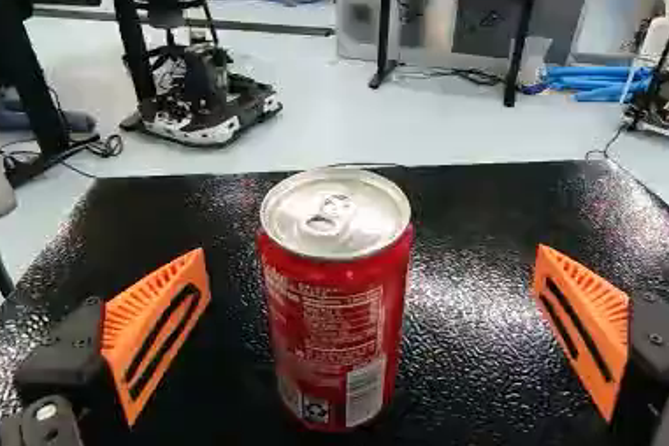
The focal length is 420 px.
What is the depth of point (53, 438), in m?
0.098
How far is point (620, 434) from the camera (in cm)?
12.0
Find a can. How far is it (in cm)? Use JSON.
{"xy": [338, 318], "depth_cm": 14.4}
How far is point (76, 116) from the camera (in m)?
2.036
